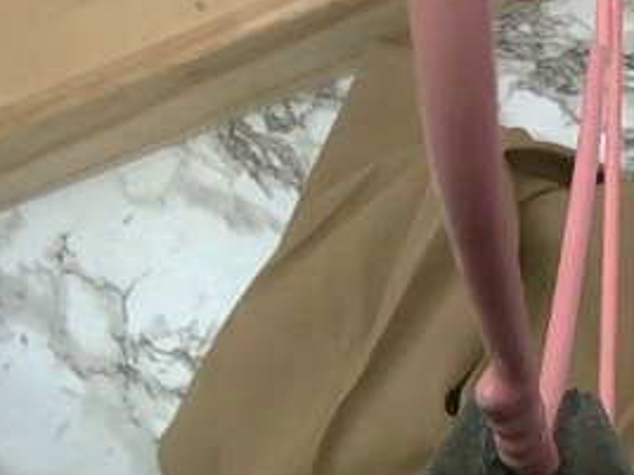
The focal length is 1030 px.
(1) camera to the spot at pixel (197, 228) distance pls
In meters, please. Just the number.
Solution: 0.514
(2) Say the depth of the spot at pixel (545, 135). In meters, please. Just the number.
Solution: 0.445
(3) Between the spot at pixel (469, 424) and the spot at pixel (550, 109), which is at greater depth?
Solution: spot at pixel (550, 109)
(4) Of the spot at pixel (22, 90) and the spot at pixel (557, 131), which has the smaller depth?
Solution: spot at pixel (557, 131)
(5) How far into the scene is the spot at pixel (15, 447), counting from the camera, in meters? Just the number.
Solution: 0.518
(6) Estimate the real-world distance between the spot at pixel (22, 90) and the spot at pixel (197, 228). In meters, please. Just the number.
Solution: 0.141
